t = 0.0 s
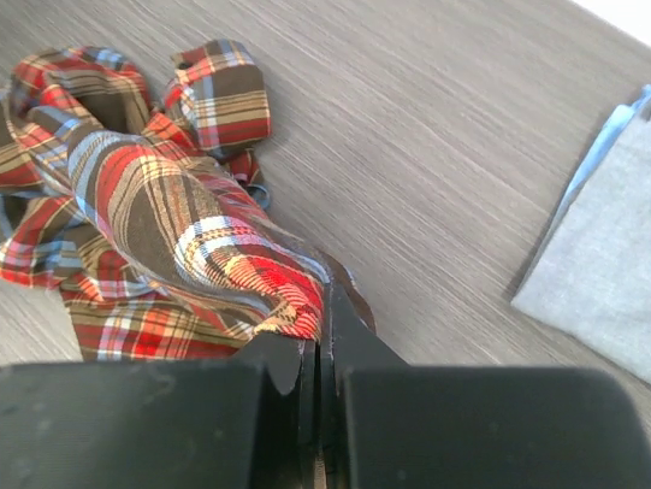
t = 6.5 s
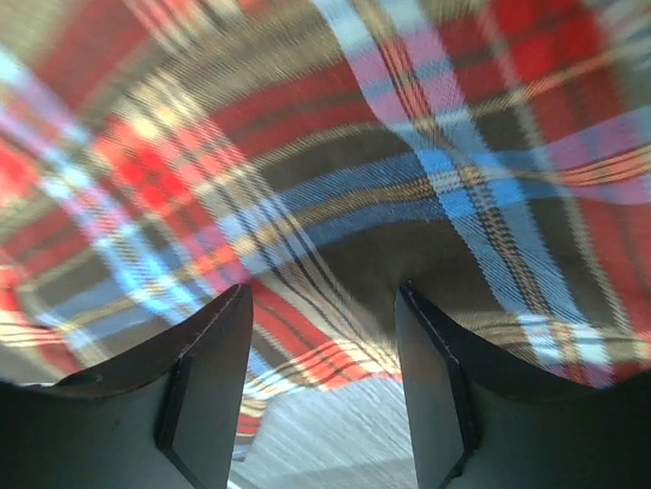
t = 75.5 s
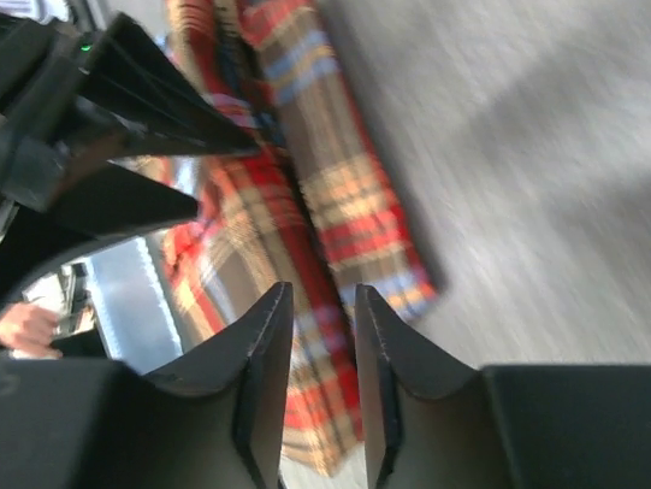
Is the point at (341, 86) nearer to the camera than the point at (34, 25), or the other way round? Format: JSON {"answer": "point at (34, 25)"}
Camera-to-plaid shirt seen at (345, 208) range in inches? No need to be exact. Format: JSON {"answer_in": 9}
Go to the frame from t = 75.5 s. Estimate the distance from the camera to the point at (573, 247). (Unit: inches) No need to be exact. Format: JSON {"answer_in": 6}
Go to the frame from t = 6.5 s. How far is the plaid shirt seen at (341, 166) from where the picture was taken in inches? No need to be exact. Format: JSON {"answer_in": 5}
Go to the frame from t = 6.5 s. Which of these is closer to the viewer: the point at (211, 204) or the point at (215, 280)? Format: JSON {"answer": "point at (211, 204)"}
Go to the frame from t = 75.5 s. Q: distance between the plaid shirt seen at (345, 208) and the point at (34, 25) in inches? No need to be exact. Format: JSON {"answer_in": 6}
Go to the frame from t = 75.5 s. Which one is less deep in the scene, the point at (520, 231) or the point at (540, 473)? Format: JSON {"answer": "point at (540, 473)"}
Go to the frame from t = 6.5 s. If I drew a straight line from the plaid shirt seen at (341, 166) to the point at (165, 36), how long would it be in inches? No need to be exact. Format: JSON {"answer_in": 2}
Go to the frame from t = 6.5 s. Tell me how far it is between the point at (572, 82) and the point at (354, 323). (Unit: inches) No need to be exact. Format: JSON {"answer_in": 4}
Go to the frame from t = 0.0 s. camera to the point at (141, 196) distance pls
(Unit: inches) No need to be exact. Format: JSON {"answer_in": 7}
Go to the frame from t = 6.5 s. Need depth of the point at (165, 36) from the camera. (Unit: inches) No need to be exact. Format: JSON {"answer_in": 5}
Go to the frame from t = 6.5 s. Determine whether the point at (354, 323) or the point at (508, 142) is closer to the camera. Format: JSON {"answer": "point at (508, 142)"}
